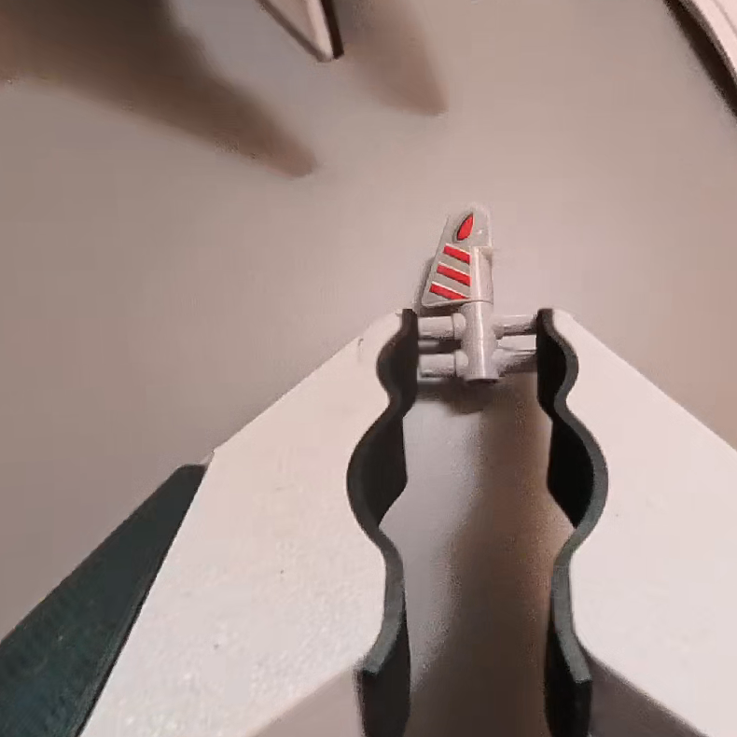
Q: Which is at less depth: pixel (287, 96) or pixel (345, 702)?
A: Pixel (345, 702).
Q: If I'm looking through this camera, how far away is pixel (175, 719)? A rough figure will do.
A: 0.07 m.
Q: Depth to pixel (146, 649), please. A rough figure will do.
A: 0.07 m.
